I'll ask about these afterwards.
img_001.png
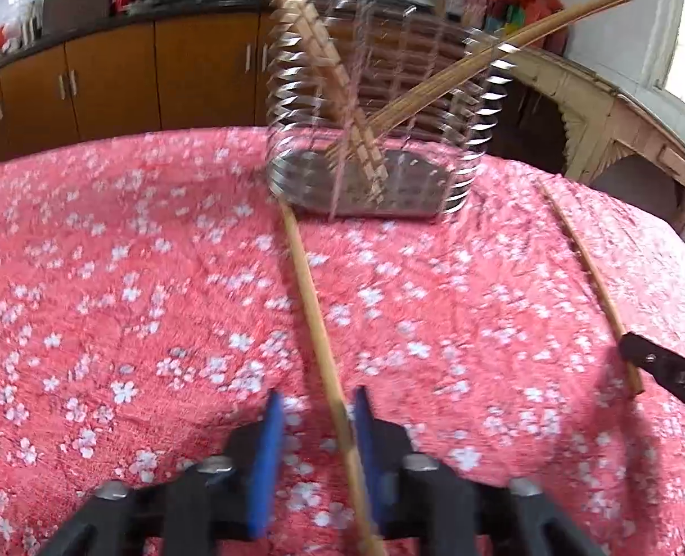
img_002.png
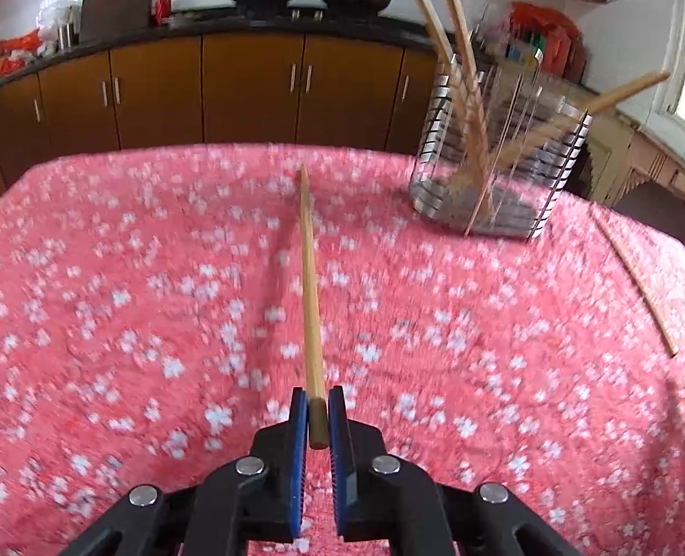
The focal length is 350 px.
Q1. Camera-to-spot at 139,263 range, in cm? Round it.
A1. Around 19cm.

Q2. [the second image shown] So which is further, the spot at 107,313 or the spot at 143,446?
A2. The spot at 107,313 sits farther back.

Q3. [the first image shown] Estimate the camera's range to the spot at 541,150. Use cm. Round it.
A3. 104cm from the camera.

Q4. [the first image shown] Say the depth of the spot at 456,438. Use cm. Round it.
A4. The depth is 12cm.

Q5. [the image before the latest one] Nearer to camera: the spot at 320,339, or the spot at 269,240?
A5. Going with the spot at 320,339.

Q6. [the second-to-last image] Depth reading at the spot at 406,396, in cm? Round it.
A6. Looks like 14cm.

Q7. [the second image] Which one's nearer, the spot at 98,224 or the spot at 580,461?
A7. The spot at 580,461.

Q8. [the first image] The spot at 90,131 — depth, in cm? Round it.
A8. It's roughly 103cm from the lens.

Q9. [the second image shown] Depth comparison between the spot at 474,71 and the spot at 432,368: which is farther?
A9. The spot at 474,71 is the farther one.

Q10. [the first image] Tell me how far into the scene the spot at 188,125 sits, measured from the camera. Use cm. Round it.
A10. About 116cm.

